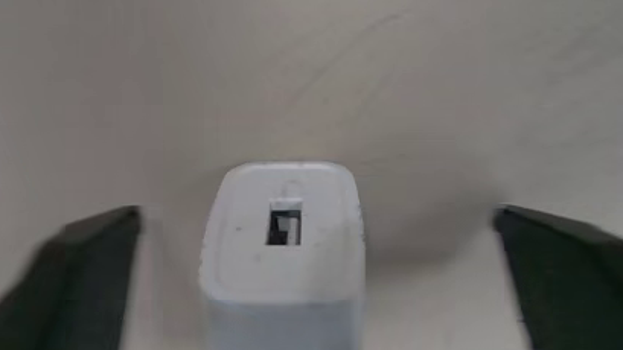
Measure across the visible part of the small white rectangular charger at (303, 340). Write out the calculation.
Actual size: about 2.1 cm
Edges: (207, 340), (360, 340)
Size in pixels = 360 - 207 = 153 px
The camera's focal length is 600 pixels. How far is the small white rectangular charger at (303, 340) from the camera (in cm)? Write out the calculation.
Depth = focal length * actual size / size in pixels = 600 * 2.1 / 153 = 8.2 cm
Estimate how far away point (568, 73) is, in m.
0.090
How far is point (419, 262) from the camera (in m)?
0.108
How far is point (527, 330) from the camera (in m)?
0.091
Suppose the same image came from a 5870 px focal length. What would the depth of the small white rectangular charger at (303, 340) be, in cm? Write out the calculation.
Depth = focal length * actual size / size in pixels = 5870 * 2.1 / 153 = 80.6 cm
